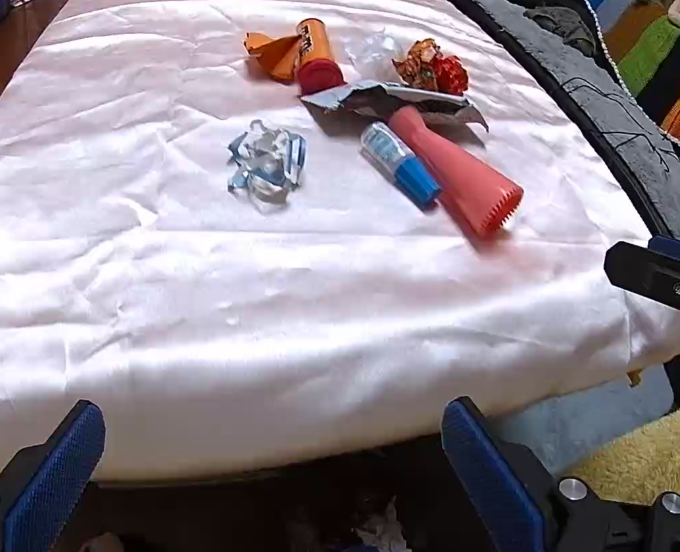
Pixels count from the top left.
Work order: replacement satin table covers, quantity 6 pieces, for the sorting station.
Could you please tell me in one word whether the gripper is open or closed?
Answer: Open.
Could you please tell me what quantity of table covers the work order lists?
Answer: The work order lists 6 pieces.
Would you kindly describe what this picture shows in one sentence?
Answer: Crumpled wrappers, a small capped tube, an orange cylindrical container and a coral-coloured flared object lie on a shiny pale pink cloth, with dark and blue gripper fingers at the edges of the view.
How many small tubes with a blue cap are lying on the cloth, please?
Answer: There is one small tube with a blue cap.
Given the orange tube at x=315, y=51 and the blue-capped tube at x=401, y=164, return the one farther from the camera. Answer in a sentence.
Answer: Out of the orange tube at x=315, y=51 and the blue-capped tube at x=401, y=164, the one further from the camera is the orange tube.
